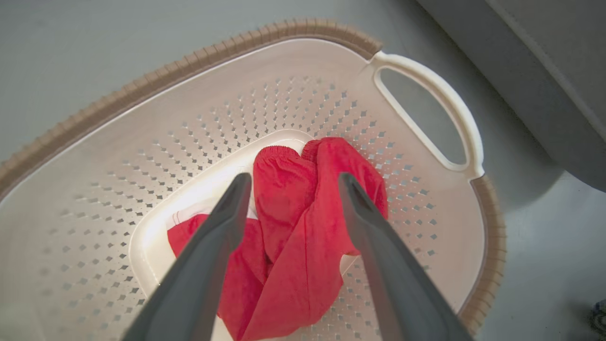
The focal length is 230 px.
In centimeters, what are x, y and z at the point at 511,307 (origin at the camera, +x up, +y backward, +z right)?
(-19.2, -29.2, 27.5)

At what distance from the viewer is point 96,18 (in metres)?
0.311

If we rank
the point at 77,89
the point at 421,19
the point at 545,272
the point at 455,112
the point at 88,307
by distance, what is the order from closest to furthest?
the point at 455,112
the point at 88,307
the point at 77,89
the point at 545,272
the point at 421,19

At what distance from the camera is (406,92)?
374 millimetres

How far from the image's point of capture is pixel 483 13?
0.927ft

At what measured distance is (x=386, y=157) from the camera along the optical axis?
214 mm

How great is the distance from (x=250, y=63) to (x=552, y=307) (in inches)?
19.36

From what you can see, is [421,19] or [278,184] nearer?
[278,184]

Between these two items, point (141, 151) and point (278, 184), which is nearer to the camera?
point (141, 151)

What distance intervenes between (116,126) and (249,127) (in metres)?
0.122

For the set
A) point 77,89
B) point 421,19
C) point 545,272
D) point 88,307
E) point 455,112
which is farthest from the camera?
point 421,19

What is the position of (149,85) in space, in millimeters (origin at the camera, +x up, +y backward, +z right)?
(51, -150, -101)

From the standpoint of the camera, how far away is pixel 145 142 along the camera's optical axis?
181mm

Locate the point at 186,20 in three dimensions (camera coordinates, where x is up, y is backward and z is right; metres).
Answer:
(0.211, -0.336, -0.173)

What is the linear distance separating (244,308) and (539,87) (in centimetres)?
42.5

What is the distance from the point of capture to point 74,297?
165 millimetres

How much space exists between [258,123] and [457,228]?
206mm

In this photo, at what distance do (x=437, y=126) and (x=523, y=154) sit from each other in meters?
0.152

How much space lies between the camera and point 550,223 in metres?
0.342

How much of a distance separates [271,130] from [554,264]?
0.452m

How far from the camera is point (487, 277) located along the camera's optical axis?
133mm

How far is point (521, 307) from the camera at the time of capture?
29.4 cm

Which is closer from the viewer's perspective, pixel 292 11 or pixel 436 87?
pixel 436 87
